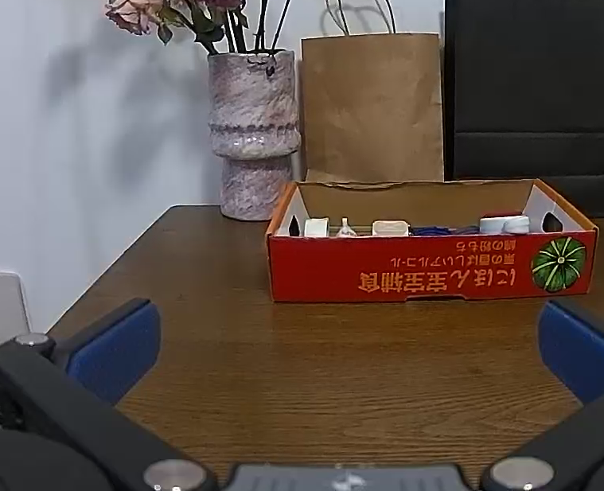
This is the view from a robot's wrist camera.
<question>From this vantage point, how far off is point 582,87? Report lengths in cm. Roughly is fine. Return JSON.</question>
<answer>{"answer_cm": 74}</answer>
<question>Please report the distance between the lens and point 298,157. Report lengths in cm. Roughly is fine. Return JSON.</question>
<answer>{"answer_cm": 92}</answer>
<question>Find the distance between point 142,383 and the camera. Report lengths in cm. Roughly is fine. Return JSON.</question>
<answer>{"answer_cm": 45}</answer>
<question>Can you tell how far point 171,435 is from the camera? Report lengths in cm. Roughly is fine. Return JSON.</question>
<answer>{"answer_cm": 39}</answer>
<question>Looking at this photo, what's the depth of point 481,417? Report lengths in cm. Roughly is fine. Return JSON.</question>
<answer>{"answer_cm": 39}</answer>
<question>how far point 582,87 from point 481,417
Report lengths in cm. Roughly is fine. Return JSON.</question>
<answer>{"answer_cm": 56}</answer>
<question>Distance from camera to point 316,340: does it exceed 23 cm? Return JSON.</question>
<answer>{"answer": true}</answer>
